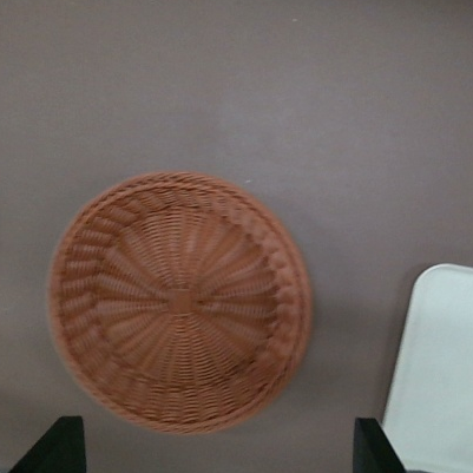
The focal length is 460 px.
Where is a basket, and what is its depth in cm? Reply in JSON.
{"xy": [181, 290], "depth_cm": 53.7}
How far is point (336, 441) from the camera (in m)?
0.566
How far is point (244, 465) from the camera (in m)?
0.579
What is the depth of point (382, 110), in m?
0.507
